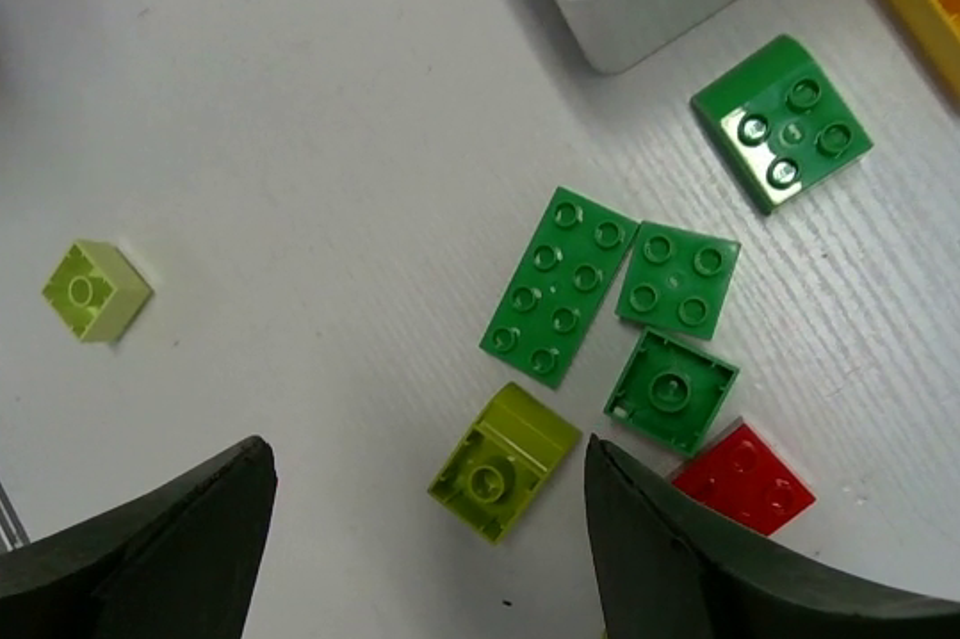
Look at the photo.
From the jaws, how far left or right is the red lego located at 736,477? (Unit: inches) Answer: Right by 4 in.
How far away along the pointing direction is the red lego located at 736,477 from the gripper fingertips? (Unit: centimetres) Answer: Around 3 cm.
